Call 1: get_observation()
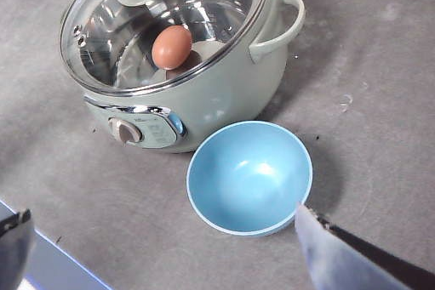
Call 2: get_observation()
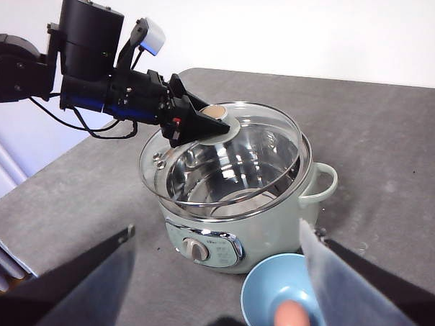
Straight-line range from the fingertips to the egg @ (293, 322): 30 cm.
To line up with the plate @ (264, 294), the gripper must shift right.
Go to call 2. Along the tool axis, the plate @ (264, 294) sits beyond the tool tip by 22 cm.
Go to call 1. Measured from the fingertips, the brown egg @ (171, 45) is 34 cm away.
